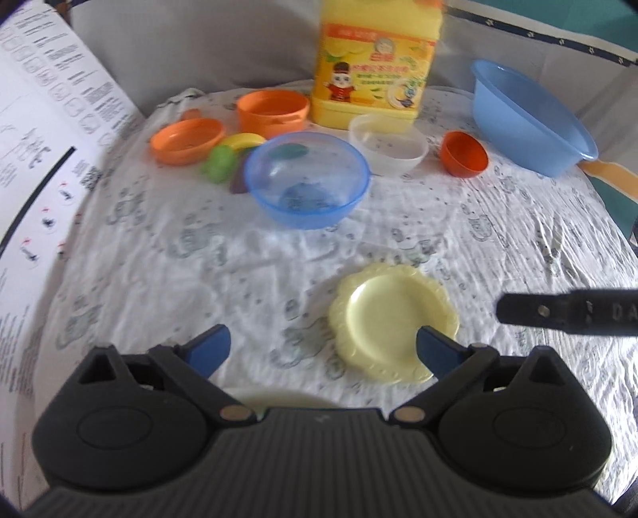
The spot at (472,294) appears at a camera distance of 9.2 inches.
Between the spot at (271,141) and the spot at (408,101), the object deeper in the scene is the spot at (408,101).
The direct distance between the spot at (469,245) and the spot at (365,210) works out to 4.4 inches.
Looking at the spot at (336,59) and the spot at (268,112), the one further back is the spot at (268,112).
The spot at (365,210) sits 11.0 inches from the camera.
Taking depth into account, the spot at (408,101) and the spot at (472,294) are 10.5 inches apart.
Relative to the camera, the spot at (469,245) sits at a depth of 10.6 inches.
